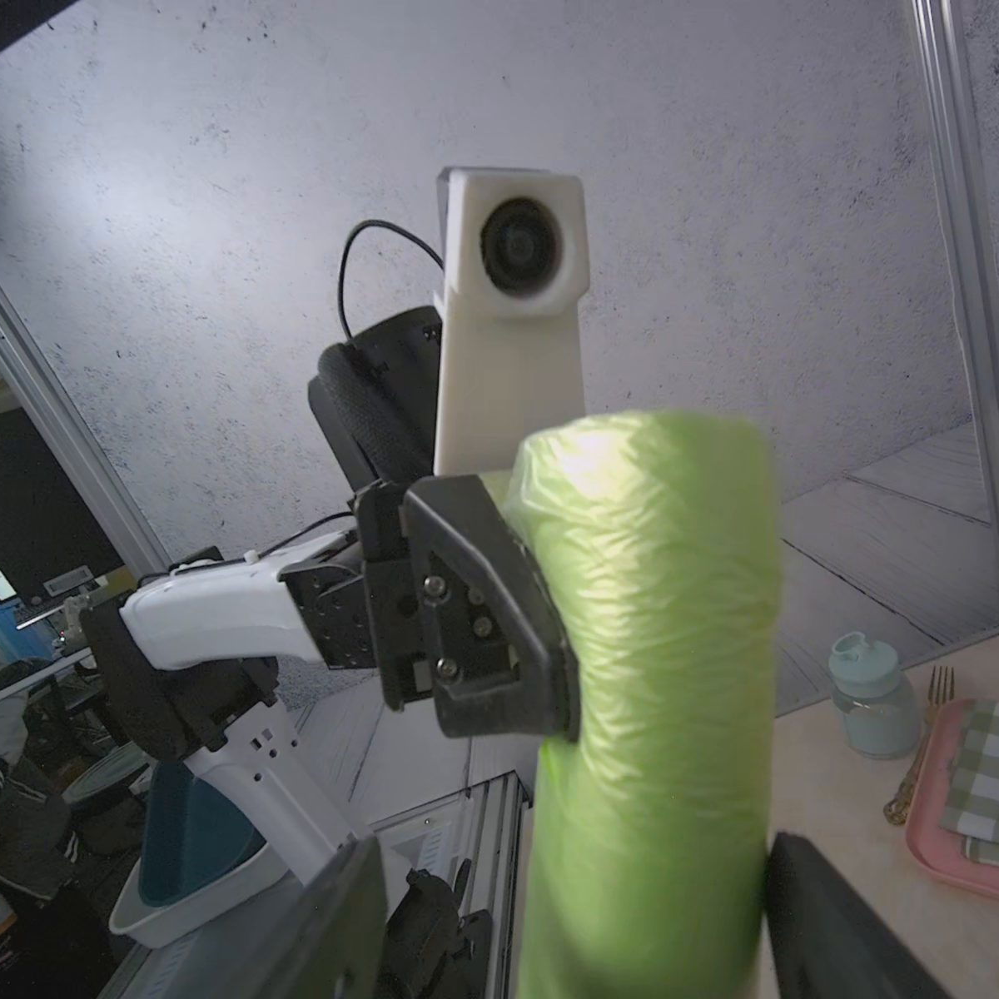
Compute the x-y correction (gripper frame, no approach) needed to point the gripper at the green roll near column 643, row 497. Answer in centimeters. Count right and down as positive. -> 0.8, -5.6
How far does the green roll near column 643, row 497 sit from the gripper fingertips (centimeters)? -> 5.8
